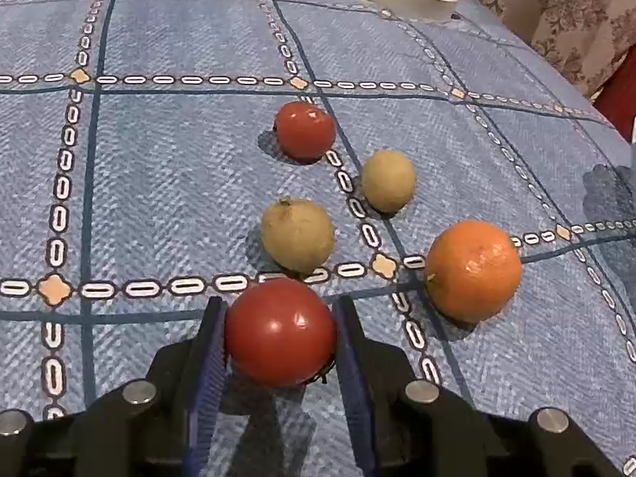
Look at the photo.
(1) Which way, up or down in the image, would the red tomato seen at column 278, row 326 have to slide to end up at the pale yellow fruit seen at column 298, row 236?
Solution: Up.
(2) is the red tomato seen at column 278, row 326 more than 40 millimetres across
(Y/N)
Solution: N.
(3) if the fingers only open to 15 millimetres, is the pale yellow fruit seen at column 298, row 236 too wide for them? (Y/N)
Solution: Y.
